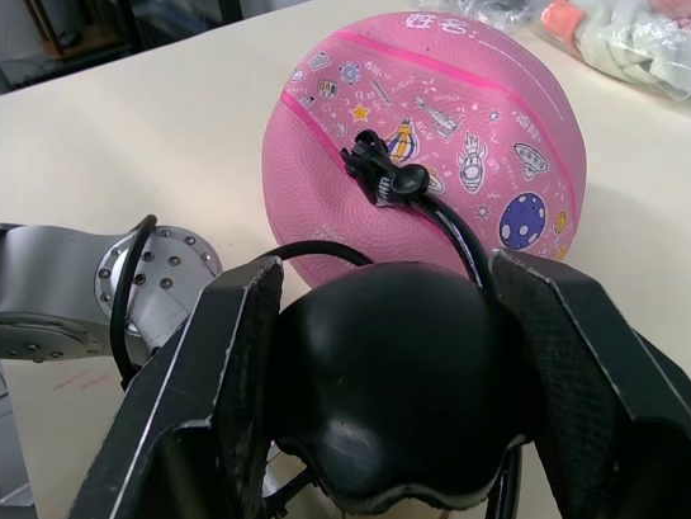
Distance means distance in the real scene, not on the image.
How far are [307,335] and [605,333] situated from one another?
0.043 metres

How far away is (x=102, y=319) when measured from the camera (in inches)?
8.58

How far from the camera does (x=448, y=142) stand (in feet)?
0.663

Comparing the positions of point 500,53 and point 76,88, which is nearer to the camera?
point 500,53

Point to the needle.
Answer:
[389, 182]

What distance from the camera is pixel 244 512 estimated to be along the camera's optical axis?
0.064 meters

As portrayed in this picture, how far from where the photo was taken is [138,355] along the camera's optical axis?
8.74 inches

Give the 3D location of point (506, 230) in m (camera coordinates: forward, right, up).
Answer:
(0.212, 0.068, 0.013)

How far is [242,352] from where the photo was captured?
0.225 feet

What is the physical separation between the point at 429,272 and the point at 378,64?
15.3 centimetres

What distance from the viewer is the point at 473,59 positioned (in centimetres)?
21.6

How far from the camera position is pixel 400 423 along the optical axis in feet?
0.227

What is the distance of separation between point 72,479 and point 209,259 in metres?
0.144

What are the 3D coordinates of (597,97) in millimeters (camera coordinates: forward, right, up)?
(506, 260, 167)

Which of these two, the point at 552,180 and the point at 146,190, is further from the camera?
the point at 146,190

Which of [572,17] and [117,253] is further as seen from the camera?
[572,17]

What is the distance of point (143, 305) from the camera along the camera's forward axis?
21.3cm
